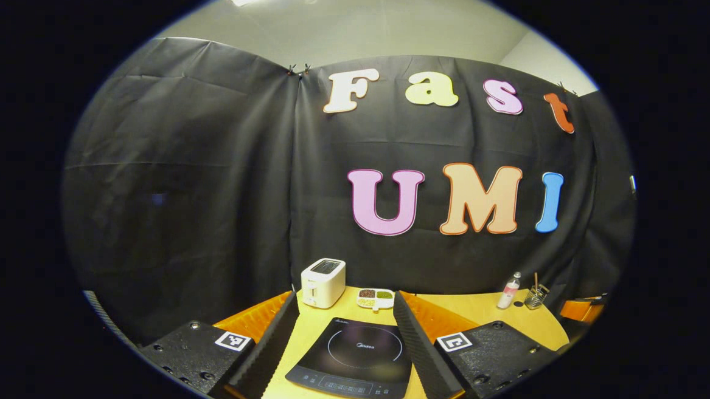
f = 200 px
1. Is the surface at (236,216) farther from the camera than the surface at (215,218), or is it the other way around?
That's the surface at (236,216).
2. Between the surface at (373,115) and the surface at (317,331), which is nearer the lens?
The closer one is the surface at (317,331).
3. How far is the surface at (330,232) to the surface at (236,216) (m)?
~0.387m
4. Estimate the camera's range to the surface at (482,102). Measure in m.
The surface at (482,102) sits about 0.649m away.
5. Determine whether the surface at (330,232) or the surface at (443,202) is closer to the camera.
The surface at (443,202) is closer to the camera.
